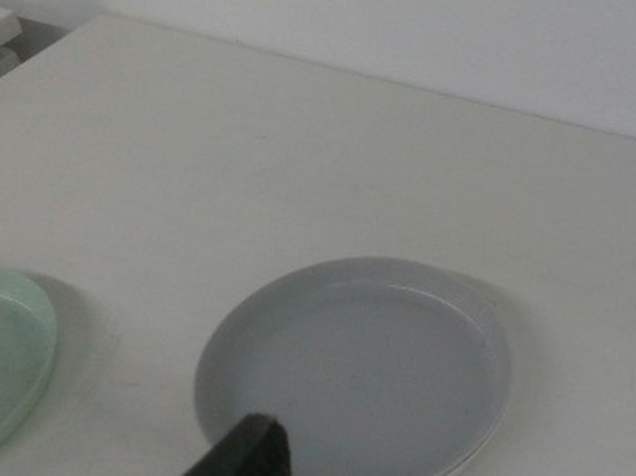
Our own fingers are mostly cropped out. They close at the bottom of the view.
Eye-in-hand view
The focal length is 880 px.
Q: lateral offset of the grey-blue bowl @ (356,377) from the end effector's fingertips. Measure in metres. A rough figure will do. Digits only. Use signs: + is right.
Answer:
-0.05
Tell me the along-axis distance from the gripper's tips to the grey-blue bowl. Measure in metres. A rough figure will do. Digits only.
Answer:
0.37
